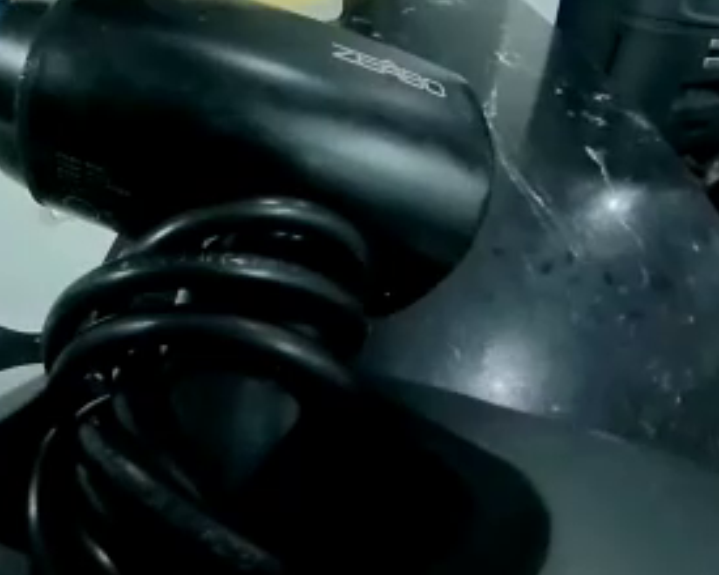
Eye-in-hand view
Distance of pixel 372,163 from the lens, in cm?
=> From the lens, pixel 372,163 is about 9.6 cm away.
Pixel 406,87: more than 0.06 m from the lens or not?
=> yes
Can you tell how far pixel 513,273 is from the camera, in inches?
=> From the lens, pixel 513,273 is about 6.3 in away.
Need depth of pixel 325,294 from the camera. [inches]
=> Pixel 325,294 is at a depth of 3.3 in.
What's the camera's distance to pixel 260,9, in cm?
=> Seen from the camera, pixel 260,9 lies at a depth of 8.5 cm.
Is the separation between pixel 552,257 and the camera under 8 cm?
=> no
